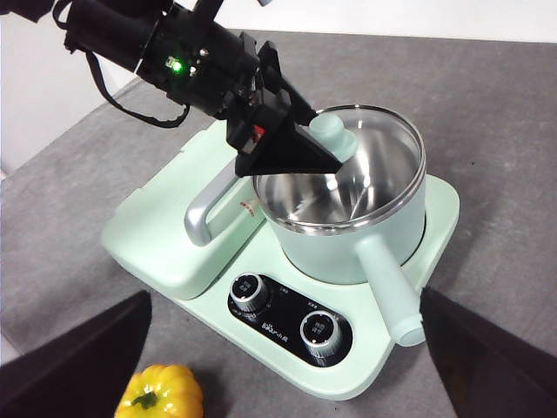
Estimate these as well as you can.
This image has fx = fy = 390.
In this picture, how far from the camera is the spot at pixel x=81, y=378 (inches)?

3.4 in.

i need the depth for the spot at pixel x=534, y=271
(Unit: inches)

15.4 in.

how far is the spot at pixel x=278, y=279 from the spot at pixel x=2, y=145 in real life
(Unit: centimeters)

137.9 cm.

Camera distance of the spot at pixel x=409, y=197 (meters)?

0.315 m.

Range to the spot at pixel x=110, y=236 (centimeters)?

46.0 cm.

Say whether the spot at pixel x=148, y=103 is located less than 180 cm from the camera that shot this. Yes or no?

Yes.

